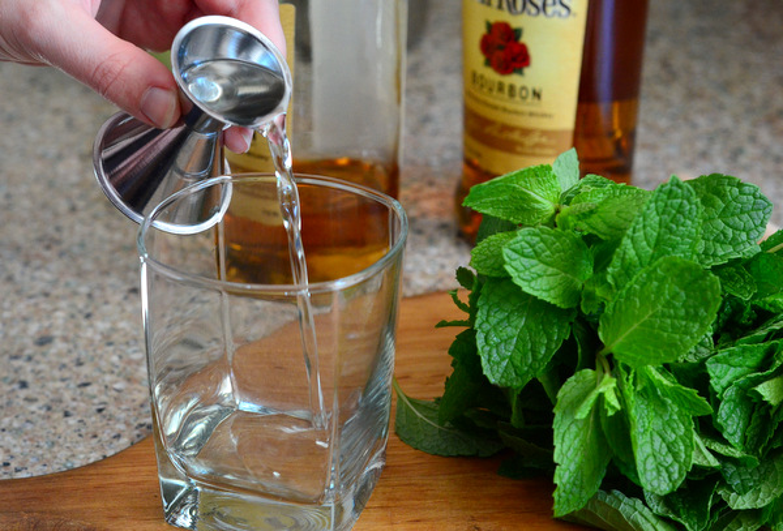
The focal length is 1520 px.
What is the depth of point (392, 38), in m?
0.593
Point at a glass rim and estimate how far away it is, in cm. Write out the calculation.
Position in the image: (274, 287)
Edges: (136, 238), (407, 232)
Span in the image = sqrt((407 - 136)**2 + (238 - 232)**2) = 271 px
Physical span ~ 7.9 cm
Depth = focal length * physical span / span in the image = 1520 * 7.9 / 271 = 44.3 cm
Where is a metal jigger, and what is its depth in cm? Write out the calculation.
Position in the image: (200, 127)
Edges: (119, 208), (262, 35)
Span in the image = sqrt((262 - 119)**2 + (208 - 35)**2) = 224 px
Physical span ~ 7.4 cm
Depth = focal length * physical span / span in the image = 1520 * 7.4 / 224 = 50.2 cm
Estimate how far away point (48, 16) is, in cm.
46.1
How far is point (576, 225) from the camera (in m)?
0.452
